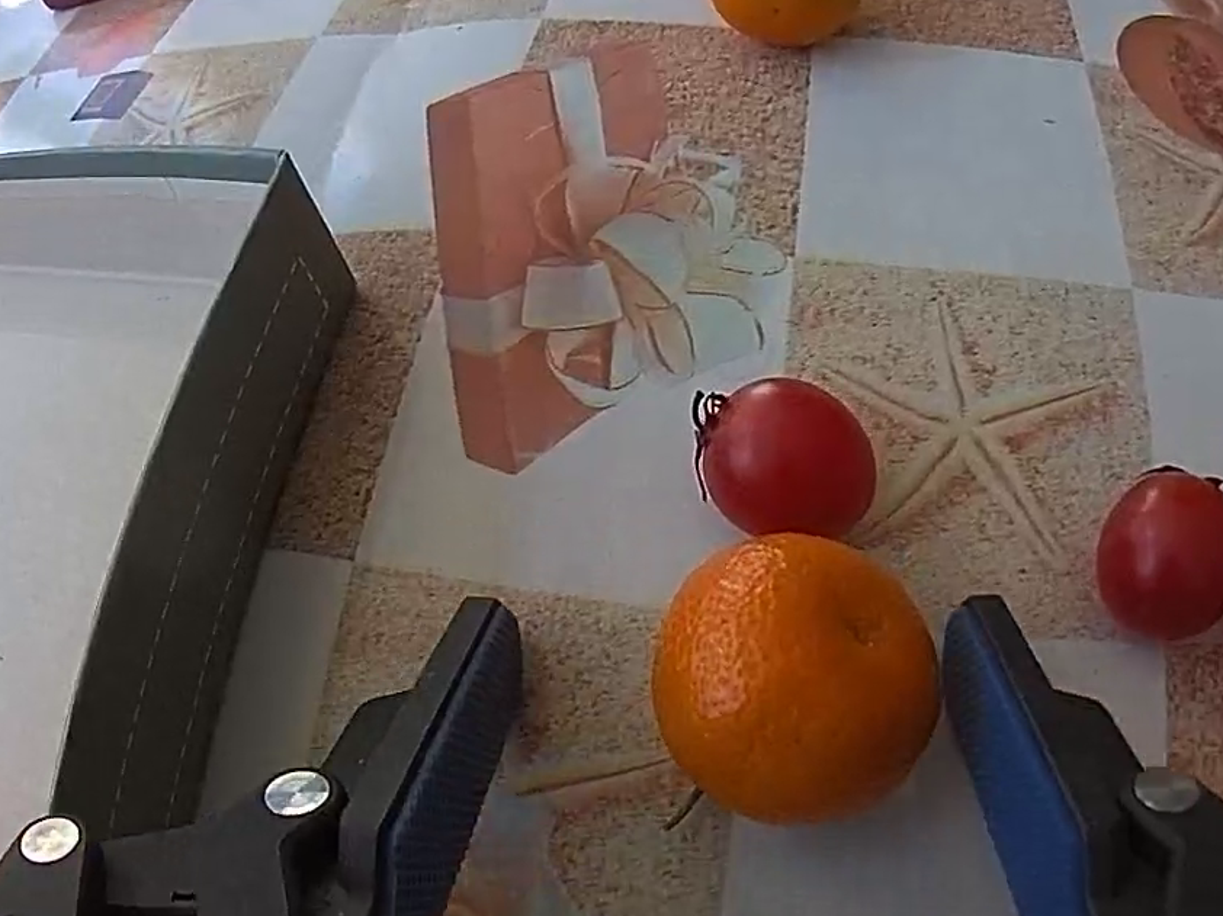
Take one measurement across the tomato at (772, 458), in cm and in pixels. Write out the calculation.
Actual span ≈ 2.5 cm
Endpoints: (693, 458), (875, 458)
Apparent span = 875 − 693 = 182 px
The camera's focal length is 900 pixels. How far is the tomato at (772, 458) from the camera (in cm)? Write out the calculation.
Distance = focal length × actual span ÷ apparent span = 900 × 2.5 ÷ 182 = 12.4 cm
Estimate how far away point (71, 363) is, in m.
0.15
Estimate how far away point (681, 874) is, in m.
0.11
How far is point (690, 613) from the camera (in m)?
0.10
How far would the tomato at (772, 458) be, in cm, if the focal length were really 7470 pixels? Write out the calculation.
Distance = focal length × actual span ÷ apparent span = 7470 × 2.5 ÷ 182 = 102.6 cm
